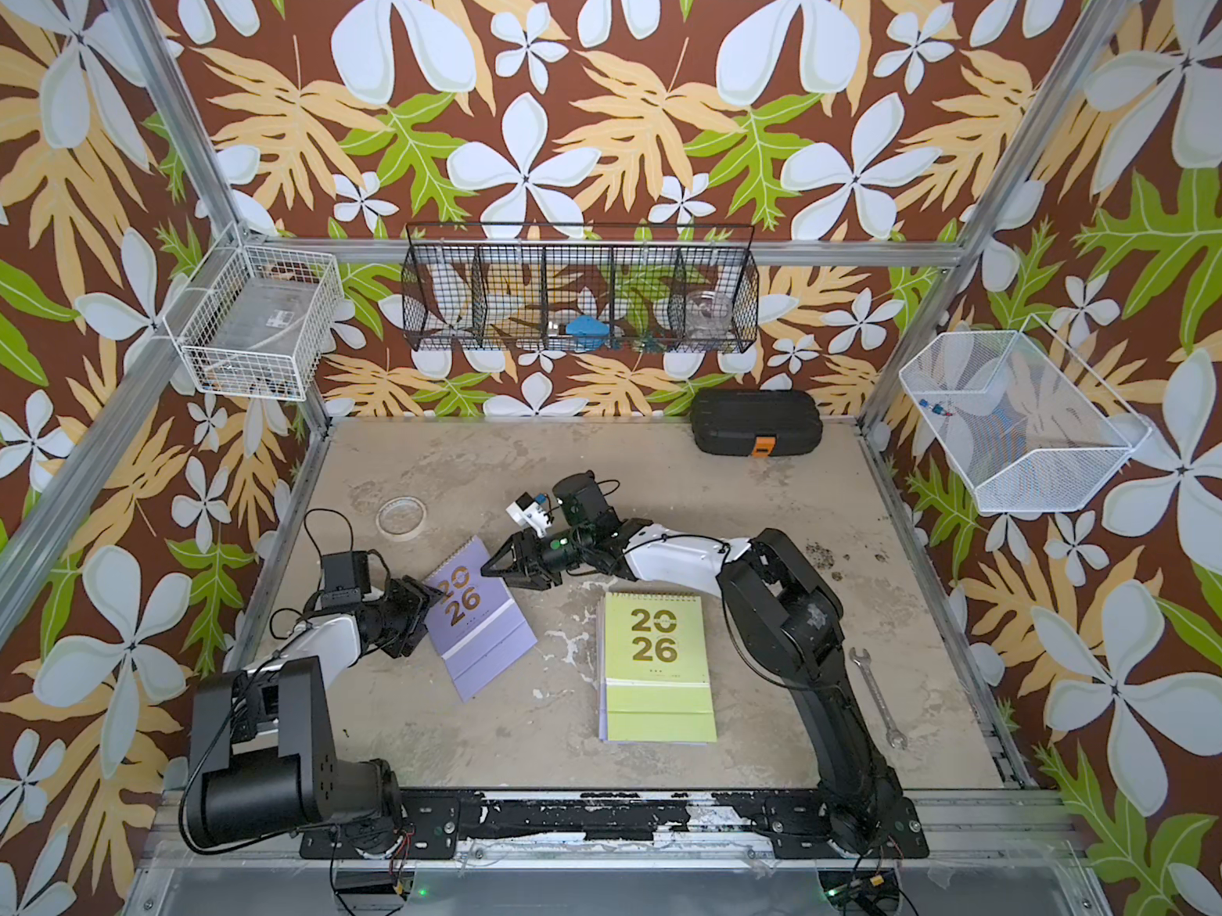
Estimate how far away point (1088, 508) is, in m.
0.733
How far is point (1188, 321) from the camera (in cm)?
61.2
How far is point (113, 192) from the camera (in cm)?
69.5
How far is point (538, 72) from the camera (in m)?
0.765
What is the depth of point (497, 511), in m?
1.088
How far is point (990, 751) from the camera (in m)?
0.832
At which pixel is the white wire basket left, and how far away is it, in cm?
(255, 324), 86.7 cm
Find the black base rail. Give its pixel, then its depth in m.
(799, 820), 0.759 m
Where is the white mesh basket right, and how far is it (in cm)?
(1029, 427), 82.9 cm
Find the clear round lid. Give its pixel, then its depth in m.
(402, 517), 1.075 m
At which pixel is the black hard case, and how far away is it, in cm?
(742, 422), 116.9 cm
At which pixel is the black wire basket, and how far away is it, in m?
(505, 288), 1.014 m
